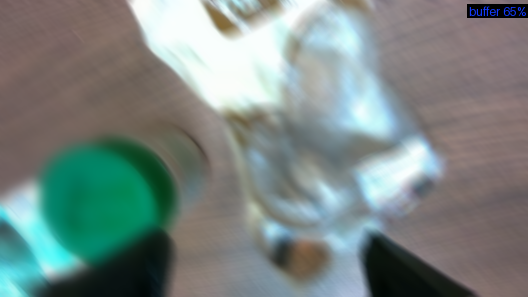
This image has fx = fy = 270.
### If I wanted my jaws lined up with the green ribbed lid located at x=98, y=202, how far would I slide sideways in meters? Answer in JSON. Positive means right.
{"right_m": -0.085}

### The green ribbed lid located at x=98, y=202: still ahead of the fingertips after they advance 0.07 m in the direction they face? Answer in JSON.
{"result": false}

